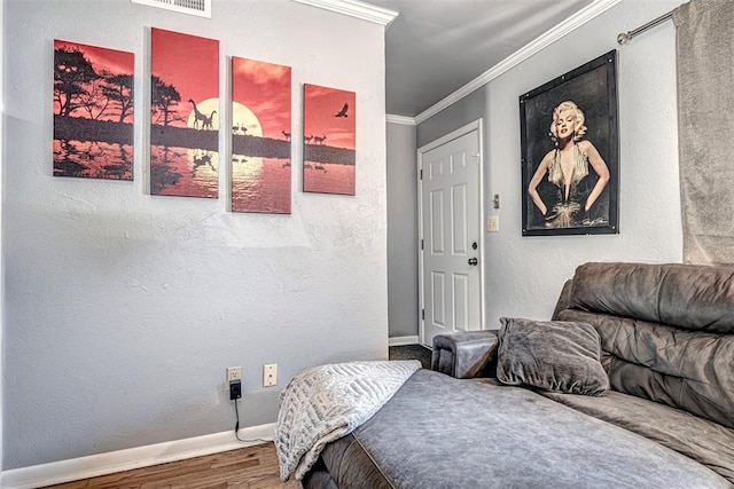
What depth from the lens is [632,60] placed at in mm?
2000

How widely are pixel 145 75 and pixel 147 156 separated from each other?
0.38 meters

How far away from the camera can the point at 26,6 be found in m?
1.61

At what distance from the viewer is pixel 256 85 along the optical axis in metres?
1.97

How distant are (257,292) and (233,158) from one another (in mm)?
699

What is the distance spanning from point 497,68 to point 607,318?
81.1 inches

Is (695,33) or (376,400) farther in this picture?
(695,33)

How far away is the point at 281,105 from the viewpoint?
202 cm

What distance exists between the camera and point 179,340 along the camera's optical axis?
1827mm

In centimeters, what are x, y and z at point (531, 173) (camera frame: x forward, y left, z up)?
(259, -113, 49)

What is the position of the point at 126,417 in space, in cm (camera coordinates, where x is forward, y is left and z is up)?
(174, 110, -80)

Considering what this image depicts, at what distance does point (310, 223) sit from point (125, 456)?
139 cm

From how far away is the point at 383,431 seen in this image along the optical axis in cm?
106

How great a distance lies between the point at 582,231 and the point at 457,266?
50.2 inches

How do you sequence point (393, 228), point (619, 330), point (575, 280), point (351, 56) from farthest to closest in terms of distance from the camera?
1. point (393, 228)
2. point (351, 56)
3. point (575, 280)
4. point (619, 330)

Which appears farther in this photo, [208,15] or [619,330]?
[208,15]

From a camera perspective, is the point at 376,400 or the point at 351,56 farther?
the point at 351,56

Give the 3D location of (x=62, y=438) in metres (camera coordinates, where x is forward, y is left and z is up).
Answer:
(1.64, 1.32, -0.84)

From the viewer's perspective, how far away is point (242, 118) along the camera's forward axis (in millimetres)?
1936

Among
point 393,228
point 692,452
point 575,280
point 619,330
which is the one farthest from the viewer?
point 393,228

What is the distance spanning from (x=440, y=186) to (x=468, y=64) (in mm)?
1106

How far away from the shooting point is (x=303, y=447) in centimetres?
116

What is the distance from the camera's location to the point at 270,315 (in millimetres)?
2004
